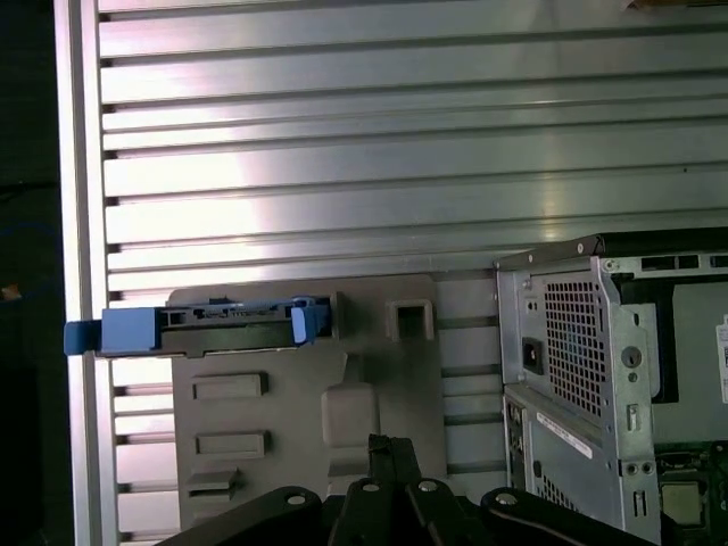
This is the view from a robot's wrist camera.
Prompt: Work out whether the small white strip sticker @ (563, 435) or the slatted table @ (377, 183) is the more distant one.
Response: The slatted table.

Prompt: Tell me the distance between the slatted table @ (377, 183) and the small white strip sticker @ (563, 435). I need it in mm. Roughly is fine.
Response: ~232 millimetres.

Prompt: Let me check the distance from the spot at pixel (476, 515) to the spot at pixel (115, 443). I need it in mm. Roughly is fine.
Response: ~361 millimetres.

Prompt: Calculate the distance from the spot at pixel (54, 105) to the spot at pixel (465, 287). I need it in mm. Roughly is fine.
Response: ~1318 millimetres.

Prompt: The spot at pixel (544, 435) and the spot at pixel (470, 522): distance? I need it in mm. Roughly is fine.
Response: ~216 millimetres.

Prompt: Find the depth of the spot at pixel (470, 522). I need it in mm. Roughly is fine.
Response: ~93 millimetres.

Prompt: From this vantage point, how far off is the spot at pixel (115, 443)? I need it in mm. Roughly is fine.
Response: ~370 millimetres.

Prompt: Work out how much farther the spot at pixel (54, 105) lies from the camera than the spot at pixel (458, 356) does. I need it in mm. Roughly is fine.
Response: ~822 millimetres.

